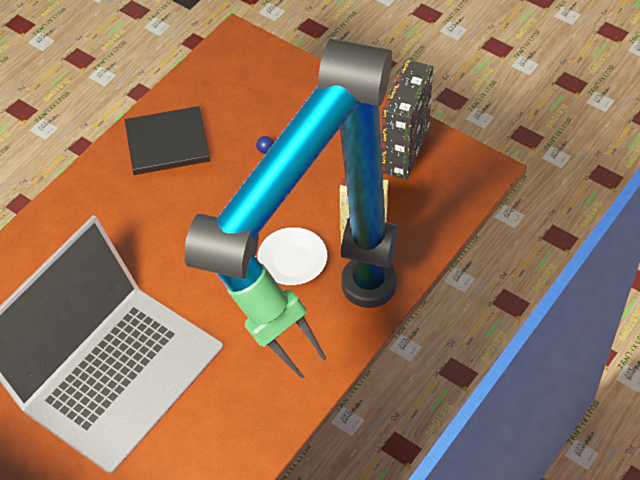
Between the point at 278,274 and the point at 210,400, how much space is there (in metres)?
0.313

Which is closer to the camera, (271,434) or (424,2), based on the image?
(271,434)

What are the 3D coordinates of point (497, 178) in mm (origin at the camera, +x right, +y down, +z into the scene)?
(388, -134, 2677)

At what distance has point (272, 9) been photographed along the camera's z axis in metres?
4.104

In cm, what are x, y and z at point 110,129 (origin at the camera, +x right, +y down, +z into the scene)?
(-47.7, -25.1, 278.8)

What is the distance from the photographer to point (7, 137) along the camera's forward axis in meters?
3.811

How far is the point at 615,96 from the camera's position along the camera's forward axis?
151.20 inches

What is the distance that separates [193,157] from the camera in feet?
8.880

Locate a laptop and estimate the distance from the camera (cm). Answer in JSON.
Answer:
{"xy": [96, 350], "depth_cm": 243.8}

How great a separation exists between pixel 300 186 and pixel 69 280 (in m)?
0.571

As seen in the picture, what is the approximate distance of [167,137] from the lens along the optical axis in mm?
2742

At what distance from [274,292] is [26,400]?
683mm

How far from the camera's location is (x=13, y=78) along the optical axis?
395.4 centimetres

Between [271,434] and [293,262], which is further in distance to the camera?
[293,262]

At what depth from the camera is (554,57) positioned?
12.937 ft

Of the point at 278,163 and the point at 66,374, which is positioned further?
the point at 66,374

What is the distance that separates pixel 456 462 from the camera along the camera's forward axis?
2.059 meters

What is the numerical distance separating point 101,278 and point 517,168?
3.066 ft
